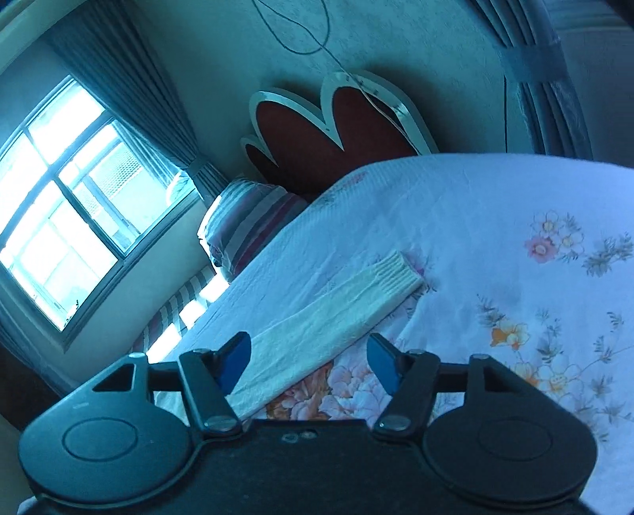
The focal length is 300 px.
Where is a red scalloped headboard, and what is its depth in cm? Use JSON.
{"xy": [302, 149], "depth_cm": 125.9}
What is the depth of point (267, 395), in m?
0.27
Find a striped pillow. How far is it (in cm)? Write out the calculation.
Pixel: (247, 215)
Opposite edges: (209, 254), (278, 185)
Size in the image = √((278 − 209)² + (254 − 185)²) = 98 px
True size ≈ 45.2 cm
Depth = focal length × true size ÷ size in the image = 300 × 45.2 ÷ 98 = 138.4 cm
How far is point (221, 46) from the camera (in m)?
1.07
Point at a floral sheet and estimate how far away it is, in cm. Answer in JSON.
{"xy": [520, 245], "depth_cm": 20.1}
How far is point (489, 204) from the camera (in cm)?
25.7
